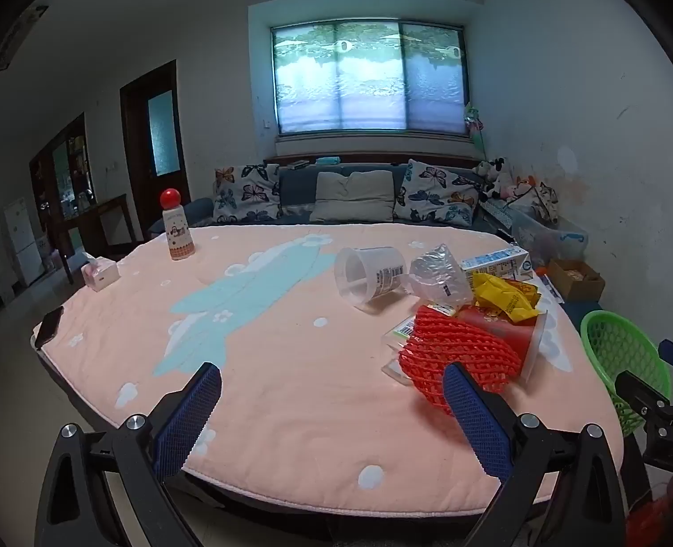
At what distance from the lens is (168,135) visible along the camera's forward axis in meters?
2.298

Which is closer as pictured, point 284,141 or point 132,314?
point 132,314

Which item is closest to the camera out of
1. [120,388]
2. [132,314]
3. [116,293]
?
[120,388]

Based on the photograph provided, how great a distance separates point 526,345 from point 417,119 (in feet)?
9.284

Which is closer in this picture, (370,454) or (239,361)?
(370,454)

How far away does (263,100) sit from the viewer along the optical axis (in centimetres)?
214.3

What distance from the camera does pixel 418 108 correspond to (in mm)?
2369

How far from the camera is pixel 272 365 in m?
0.322

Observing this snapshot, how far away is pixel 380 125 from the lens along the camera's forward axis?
8.240 feet

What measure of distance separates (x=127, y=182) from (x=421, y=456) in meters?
3.399

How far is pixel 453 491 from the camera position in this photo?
0.165 meters

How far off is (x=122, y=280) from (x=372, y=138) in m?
2.527

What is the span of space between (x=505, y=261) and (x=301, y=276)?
1.203 ft

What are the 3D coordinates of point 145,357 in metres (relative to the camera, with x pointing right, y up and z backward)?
(-0.289, -0.123, -0.326)

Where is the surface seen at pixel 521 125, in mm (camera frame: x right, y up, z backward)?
(1326, 1079, -1412)

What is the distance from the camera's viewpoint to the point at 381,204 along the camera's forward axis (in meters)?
1.923

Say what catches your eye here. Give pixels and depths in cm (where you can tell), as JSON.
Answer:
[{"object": "red-capped bottle", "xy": [178, 230], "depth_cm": 62.5}, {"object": "green mesh basket", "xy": [619, 345]}, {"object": "milk carton", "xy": [497, 261], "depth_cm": 33.8}, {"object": "small pink box", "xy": [100, 274], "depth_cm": 51.4}, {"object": "clear tipped cup", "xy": [370, 274]}, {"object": "pink-covered table", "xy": [286, 363], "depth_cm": 32.6}]

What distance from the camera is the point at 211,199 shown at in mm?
2150
